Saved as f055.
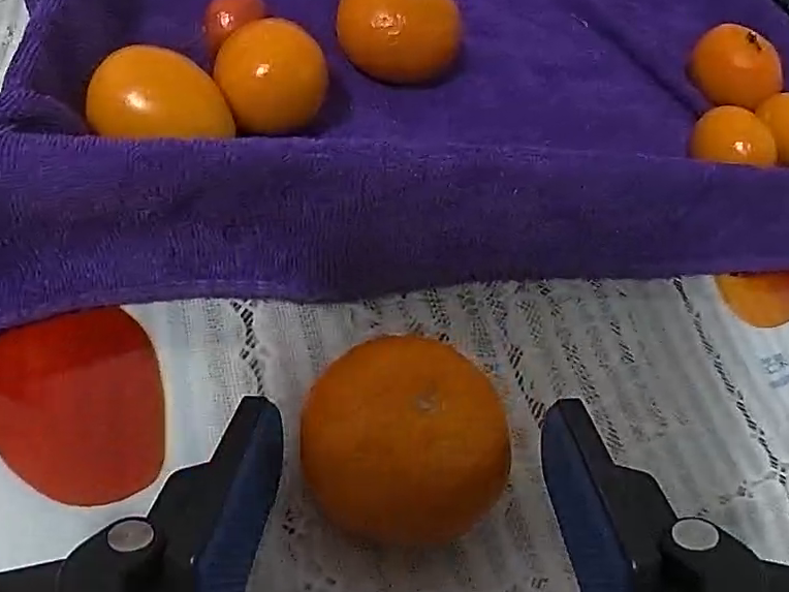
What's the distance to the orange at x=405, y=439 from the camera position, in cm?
10.4 centimeters
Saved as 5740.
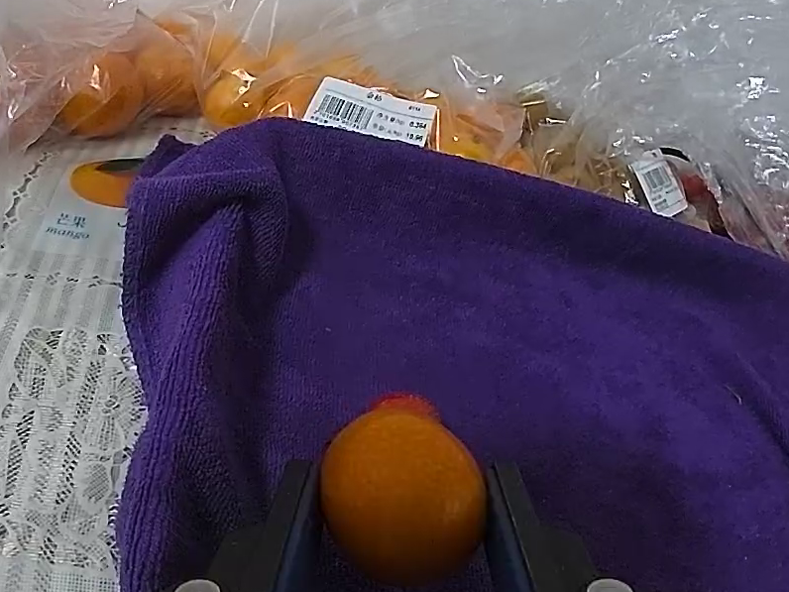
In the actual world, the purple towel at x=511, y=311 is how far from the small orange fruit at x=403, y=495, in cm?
13.8 centimeters
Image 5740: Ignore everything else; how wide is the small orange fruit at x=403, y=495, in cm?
3.0 centimeters
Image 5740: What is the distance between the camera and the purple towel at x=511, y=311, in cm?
23.0 centimeters
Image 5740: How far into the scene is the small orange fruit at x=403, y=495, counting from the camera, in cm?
10.4 centimeters
